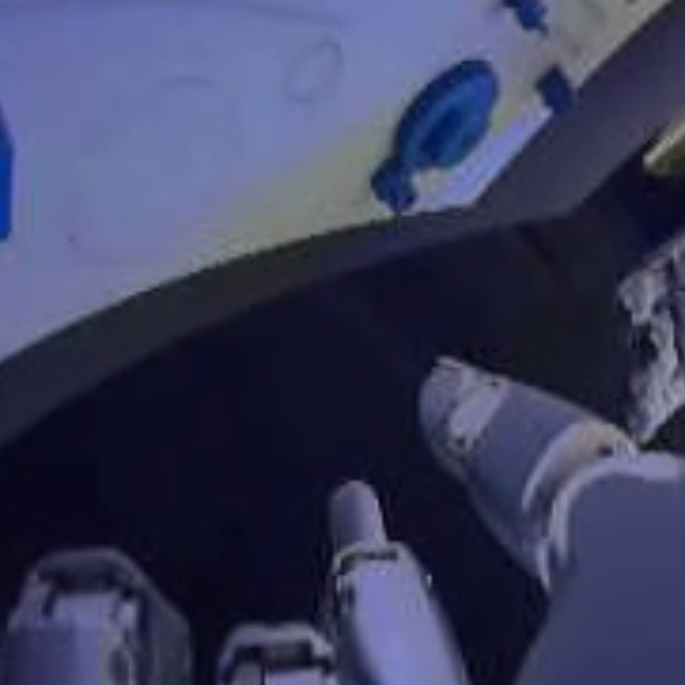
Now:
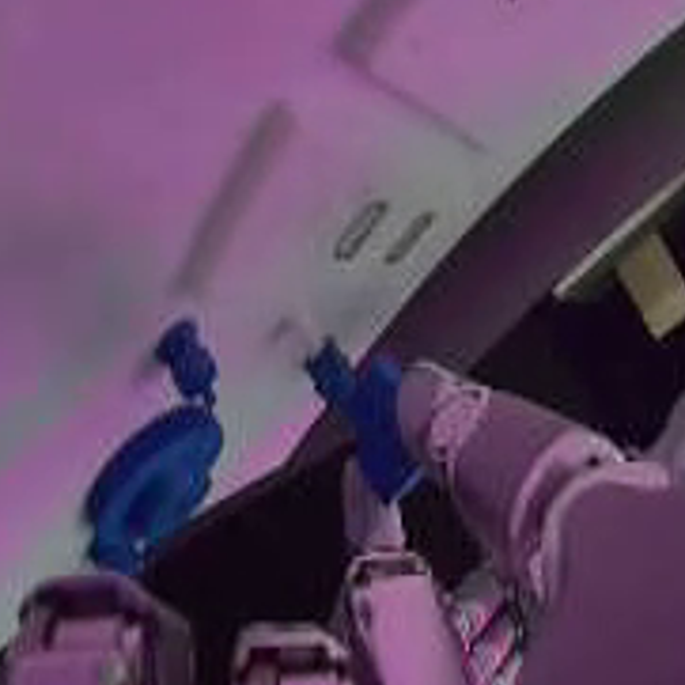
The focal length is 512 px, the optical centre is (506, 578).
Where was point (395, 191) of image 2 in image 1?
out of view
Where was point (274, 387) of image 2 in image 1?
[516, 93]
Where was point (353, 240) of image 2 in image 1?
out of view
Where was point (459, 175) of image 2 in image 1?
out of view
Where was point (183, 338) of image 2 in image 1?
out of view
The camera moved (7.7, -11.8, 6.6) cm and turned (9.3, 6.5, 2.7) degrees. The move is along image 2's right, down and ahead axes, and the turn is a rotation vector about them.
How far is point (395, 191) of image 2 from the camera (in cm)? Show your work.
In image 1: out of view, so can't triangulate
Depth ~ 15.6 cm
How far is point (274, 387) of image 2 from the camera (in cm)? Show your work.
In image 1: (516, 93)
Lens distortion: too large to triangulate
Depth ~ 22.7 cm
